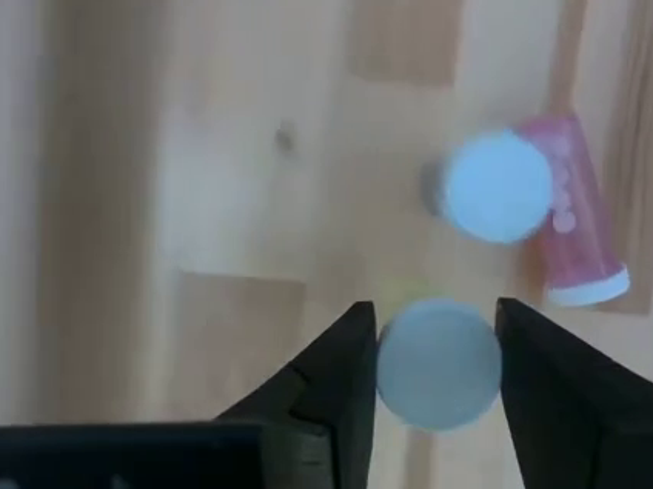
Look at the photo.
Want the toppled pink bottle seen at (587,280) closer to the image centre? Push it from which side, right or left?
Answer:
right
If the image were mirrored left to right before planning, on which side, left or right, would the white cap seen at (498,171) appear?
Answer:
left
